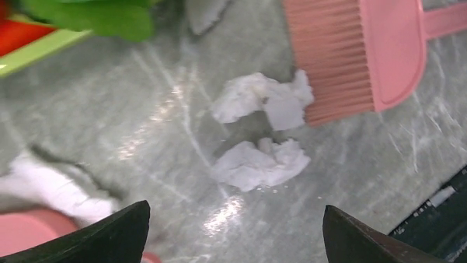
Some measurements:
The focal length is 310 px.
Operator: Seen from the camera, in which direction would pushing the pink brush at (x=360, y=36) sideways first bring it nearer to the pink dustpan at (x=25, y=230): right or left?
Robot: left
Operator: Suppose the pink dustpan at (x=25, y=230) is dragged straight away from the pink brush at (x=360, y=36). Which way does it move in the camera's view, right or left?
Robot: left
